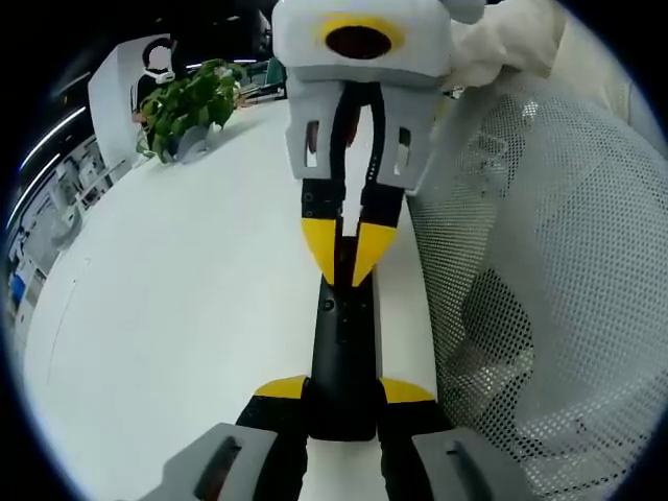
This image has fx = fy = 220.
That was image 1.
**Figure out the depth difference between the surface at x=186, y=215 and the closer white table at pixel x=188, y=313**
9.2 cm

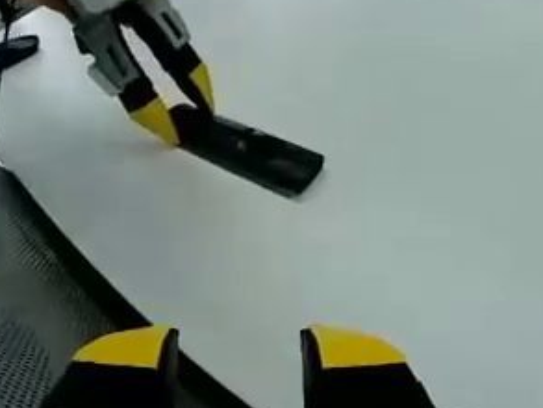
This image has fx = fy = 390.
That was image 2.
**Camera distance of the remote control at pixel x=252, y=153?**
30.4 cm

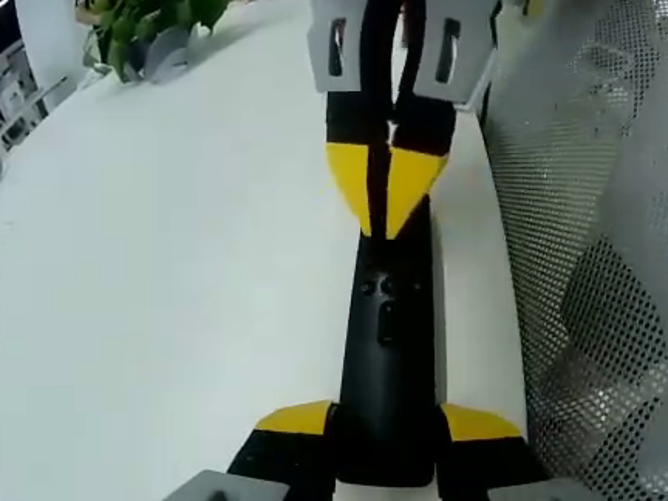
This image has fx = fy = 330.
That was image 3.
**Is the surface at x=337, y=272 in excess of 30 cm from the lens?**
Nope

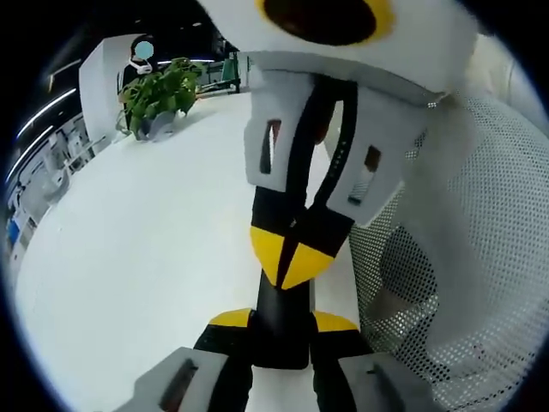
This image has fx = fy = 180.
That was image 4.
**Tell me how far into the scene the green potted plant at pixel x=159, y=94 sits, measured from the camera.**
38.0 cm

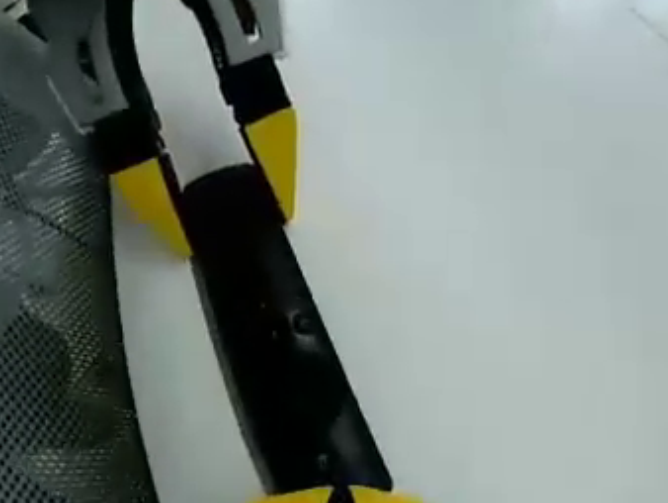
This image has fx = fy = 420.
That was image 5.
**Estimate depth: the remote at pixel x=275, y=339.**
14.2 cm

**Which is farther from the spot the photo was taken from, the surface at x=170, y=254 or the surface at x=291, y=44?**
The surface at x=291, y=44

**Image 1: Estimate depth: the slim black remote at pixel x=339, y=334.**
13.1 cm

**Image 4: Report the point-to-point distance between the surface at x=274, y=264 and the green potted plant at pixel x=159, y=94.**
67.1 cm

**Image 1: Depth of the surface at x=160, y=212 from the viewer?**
25.6 cm

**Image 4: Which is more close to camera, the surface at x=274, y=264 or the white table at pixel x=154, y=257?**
The surface at x=274, y=264

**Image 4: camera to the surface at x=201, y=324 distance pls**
11.2 cm

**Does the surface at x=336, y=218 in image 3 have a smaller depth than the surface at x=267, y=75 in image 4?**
Nope

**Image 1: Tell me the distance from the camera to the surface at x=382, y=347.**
13.6 cm

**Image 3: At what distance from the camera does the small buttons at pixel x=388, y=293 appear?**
13.9 cm

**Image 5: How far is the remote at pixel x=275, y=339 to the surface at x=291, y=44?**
21.0 cm

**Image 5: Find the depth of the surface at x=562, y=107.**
22.8 cm

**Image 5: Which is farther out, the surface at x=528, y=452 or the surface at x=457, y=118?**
The surface at x=457, y=118

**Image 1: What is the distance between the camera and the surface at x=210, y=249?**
19.5 cm

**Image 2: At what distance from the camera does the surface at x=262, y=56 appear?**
40.7 cm

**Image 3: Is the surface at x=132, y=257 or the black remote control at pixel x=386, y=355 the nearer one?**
The black remote control at pixel x=386, y=355

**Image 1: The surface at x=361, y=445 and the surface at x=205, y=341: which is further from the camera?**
The surface at x=205, y=341

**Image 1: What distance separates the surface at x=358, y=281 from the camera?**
14.1 cm

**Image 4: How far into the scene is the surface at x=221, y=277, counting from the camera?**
14.2 cm

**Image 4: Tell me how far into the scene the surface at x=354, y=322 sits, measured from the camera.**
11.5 cm

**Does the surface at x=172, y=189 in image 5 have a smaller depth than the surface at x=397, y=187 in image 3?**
Nope

